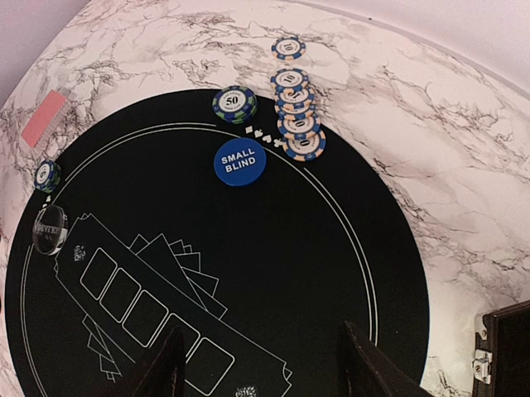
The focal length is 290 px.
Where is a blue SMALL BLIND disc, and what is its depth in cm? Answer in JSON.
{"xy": [238, 163], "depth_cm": 25.8}
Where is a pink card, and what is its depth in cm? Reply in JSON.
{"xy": [43, 119], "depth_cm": 32.8}
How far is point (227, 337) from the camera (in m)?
0.21
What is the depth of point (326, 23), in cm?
31.2
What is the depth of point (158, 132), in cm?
29.2
